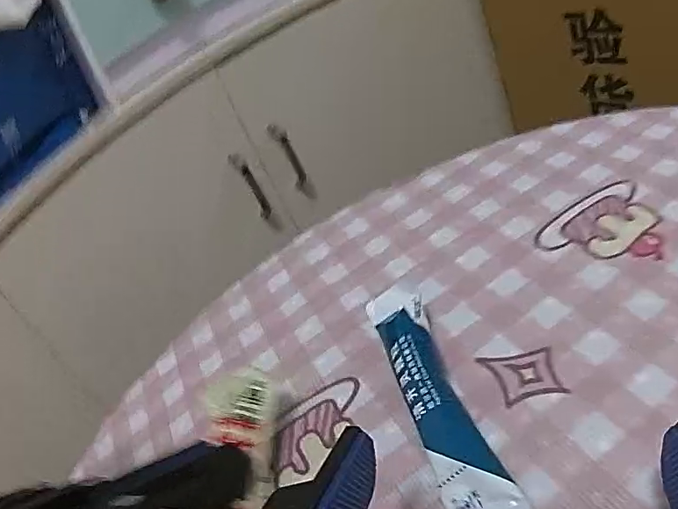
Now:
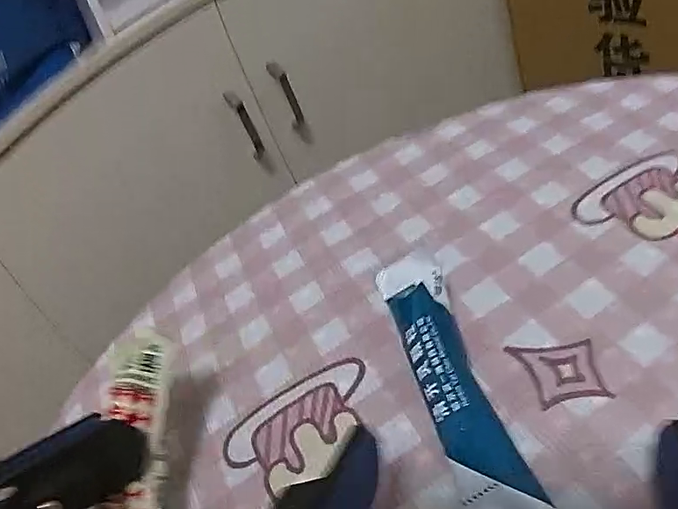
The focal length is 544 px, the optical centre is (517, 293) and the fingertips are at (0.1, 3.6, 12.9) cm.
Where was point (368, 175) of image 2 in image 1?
[360, 223]
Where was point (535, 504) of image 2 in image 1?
[498, 481]
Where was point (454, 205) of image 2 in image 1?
[434, 243]
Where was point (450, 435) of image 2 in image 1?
[428, 430]
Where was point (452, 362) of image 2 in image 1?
[428, 370]
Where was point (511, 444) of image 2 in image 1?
[480, 436]
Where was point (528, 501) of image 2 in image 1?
[492, 479]
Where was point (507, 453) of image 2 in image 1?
[476, 443]
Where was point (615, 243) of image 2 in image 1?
[572, 264]
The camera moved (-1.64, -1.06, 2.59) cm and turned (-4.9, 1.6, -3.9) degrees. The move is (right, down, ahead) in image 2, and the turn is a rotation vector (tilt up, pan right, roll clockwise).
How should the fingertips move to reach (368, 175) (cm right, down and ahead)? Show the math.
Same point in image 1: (360, 223)
Lens distortion: small
Without the rotation = (360, 223) rotated by (4.9, -1.6, 3.9) degrees = (348, 163)
Parallax in x = 348 − 368 = -20 px
Pixels from centre = 348 − 517 = -169 px
Depth = (focal length × move right − pixels from centre × move ahead) ÷ parallax = (544 × (-1.64) − (-169) × 2.59) ÷ (-20) = (-892.16 − (-437.71)) ÷ (-20) = -454.45 ÷ (-20) = 22.7 cm
Right of the camera ≈ -6.5 cm
Down from the camera ≈ -5.1 cm
From the fingertips = (right, down, depth) − fingertips = (-6.5, -5.1, 22.7) − (0.1, 3.6, 12.9) = (-6.6, -8.7, 9.8) cm
Between the fingers? no
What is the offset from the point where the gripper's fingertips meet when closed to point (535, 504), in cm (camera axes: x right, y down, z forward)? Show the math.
Same point in image 1: (498, 481)
Lens distortion: small
Without the rotation = (498, 481) rotated by (4.9, -1.6, 3.9) degrees = (473, 428)
Parallax in y = 428 − 504 = -76 px
Pixels from centre = 428 − 293 = 135 px
Depth = (focal length × move down − pixels from centre × move ahead) ÷ parallax = (544 × (-1.06) − 135 × 2.59) ÷ (-76) = (-576.64 − 349.65) ÷ (-76) = -926.29 ÷ (-76) = 12.2 cm
Right of the camera ≈ 0.4 cm
Down from the camera ≈ 5.0 cm
From the fingertips = (right, down, depth) − fingertips = (0.4, 5.0, 12.2) − (0.1, 3.6, 12.9) = (0.3, 1.4, -0.7) cm
Between the fingers? maybe
